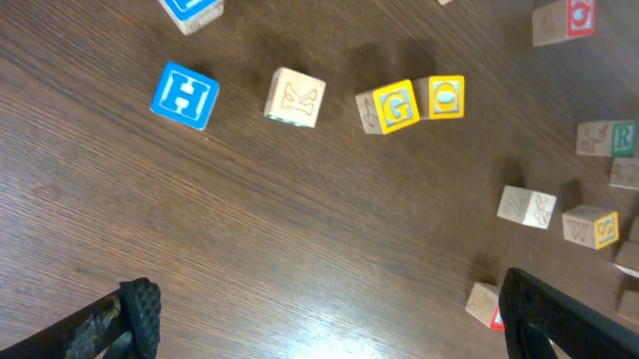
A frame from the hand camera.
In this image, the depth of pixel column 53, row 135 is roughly 7.6 in.
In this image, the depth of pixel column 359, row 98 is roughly 9.4 in.
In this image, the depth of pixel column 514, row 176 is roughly 11.9 in.
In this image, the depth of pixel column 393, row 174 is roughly 10.5 in.
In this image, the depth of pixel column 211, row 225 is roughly 9.0 in.
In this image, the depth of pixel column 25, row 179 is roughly 7.6 in.
